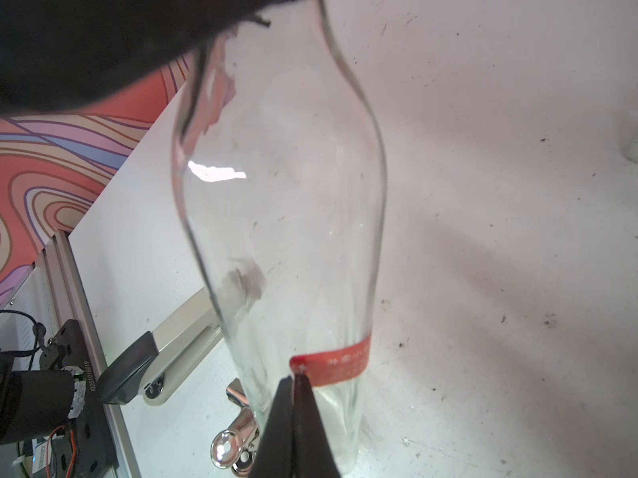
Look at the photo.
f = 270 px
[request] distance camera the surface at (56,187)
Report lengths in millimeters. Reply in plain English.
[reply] Seen from the camera, the surface at (56,187) lies at a depth of 431 mm.
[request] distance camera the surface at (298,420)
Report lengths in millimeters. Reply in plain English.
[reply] Seen from the camera, the surface at (298,420) lies at a depth of 72 mm.
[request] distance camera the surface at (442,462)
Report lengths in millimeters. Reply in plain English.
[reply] Seen from the camera, the surface at (442,462) lies at a depth of 173 mm.
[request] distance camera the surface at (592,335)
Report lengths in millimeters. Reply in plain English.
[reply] Seen from the camera, the surface at (592,335) lies at a depth of 171 mm.
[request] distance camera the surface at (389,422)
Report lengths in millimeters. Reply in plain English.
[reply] Seen from the camera, the surface at (389,422) lies at a depth of 189 mm.
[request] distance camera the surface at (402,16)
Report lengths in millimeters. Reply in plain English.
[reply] Seen from the camera, the surface at (402,16) lies at a depth of 320 mm.
